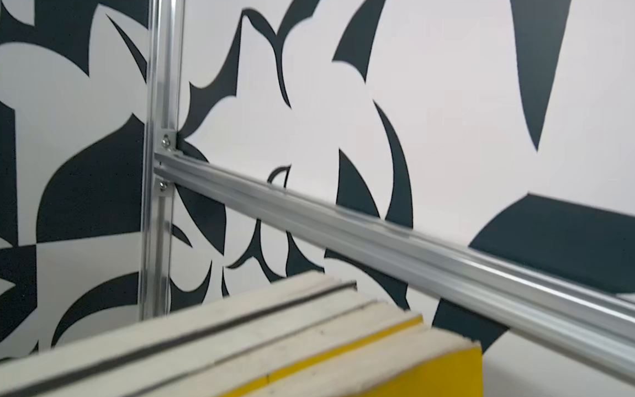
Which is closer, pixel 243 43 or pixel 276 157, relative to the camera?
pixel 276 157

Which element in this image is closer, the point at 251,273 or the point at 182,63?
the point at 251,273

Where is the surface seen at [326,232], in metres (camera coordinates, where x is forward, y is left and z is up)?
(0.332, -0.008, -0.030)

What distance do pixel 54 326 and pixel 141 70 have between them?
347 mm

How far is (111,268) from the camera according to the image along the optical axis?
21.75 inches

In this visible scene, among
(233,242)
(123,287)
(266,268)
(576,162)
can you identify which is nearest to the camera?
(576,162)

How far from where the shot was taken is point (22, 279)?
47.9 cm

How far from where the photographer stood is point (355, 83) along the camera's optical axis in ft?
1.080

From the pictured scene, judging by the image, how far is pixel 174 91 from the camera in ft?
1.752

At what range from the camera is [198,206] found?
51.9 centimetres

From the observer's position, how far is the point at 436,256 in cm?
26.0

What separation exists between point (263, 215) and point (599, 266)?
11.38 inches

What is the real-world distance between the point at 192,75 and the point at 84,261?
281 millimetres

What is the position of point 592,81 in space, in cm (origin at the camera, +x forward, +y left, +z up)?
(21.4, -16.1, 6.4)

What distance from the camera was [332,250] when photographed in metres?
0.359

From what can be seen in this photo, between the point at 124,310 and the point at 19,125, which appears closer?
the point at 19,125

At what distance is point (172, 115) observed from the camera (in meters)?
0.539

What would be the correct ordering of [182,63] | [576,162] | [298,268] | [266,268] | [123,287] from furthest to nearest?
[123,287], [182,63], [266,268], [298,268], [576,162]

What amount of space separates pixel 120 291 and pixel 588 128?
0.603 metres

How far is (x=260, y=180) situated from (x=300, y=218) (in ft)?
0.266

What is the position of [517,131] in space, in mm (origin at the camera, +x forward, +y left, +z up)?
(243, -133, 41)

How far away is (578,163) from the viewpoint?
8.68 inches

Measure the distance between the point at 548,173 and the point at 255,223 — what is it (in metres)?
0.303
